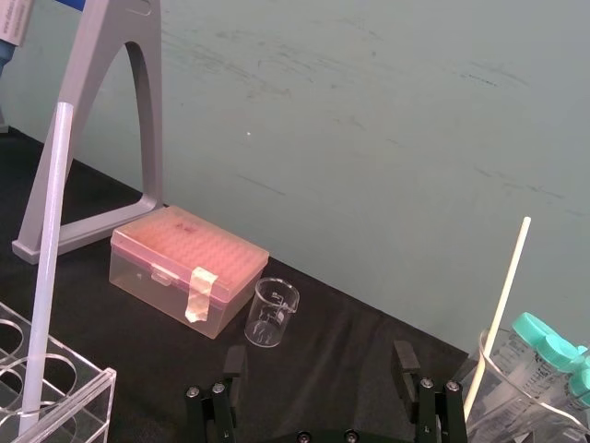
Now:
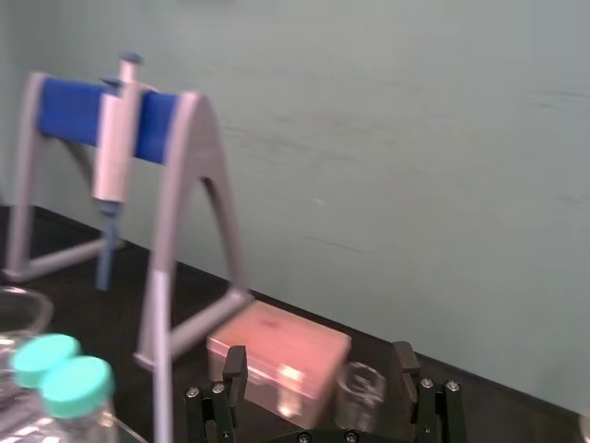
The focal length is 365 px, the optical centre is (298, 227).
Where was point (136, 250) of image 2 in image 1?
[26, 140]
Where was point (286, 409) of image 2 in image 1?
[192, 314]
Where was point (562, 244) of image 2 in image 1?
[468, 212]
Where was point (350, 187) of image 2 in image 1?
[286, 125]
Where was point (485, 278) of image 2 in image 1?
[396, 235]
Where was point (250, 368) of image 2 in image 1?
[157, 267]
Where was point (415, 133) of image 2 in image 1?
[361, 80]
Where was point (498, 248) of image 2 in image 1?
[413, 209]
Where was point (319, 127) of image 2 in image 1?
[264, 53]
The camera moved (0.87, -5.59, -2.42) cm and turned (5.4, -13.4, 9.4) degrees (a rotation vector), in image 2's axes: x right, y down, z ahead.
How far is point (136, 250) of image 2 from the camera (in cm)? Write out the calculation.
In image 1: (26, 140)
Lens distortion: small
With the camera's turn undone = (26, 140) rotated by (-5.4, 13.4, -9.4) degrees = (137, 217)
Disparity in y = 217 - 250 = -33 px
Pixels from centre = 217 - 227 = -10 px
Depth = (focal length · move down - pixels from centre · move ahead) / disparity = (365 · (-5.59) - (-10) · (-2.42)) / (-33) = (-2040.35 - 24.2) / (-33) = -2064.55 / (-33) = 62.6 cm
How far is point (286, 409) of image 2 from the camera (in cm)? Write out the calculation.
In image 1: (192, 314)
Lens distortion: small
With the camera's turn undone = (192, 314) rotated by (-5.4, 13.4, -9.4) degrees = (296, 357)
Disparity in y = 357 - 409 = -52 px
Pixels from centre = 357 - 227 = 130 px
Depth = (focal length · move down - pixels from centre · move ahead) / disparity = (365 · (-5.59) - 130 · (-2.42)) / (-52) = (-2040.35 - (-314.6)) / (-52) = -1725.75 / (-52) = 33.2 cm
